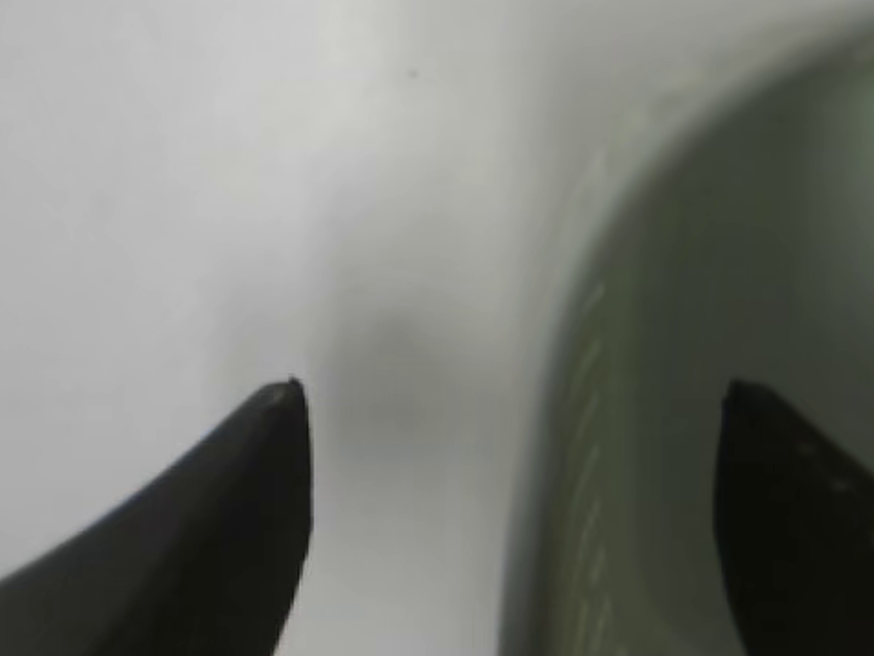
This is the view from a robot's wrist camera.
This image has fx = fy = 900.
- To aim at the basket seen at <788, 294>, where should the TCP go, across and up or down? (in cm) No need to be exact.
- The horizontal and vertical correction to target the basket seen at <788, 294> is 5 centimeters to the right and 0 centimeters up.
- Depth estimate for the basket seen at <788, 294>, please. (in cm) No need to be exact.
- The distance between the camera and the basket seen at <788, 294> comes out to 16 centimeters.
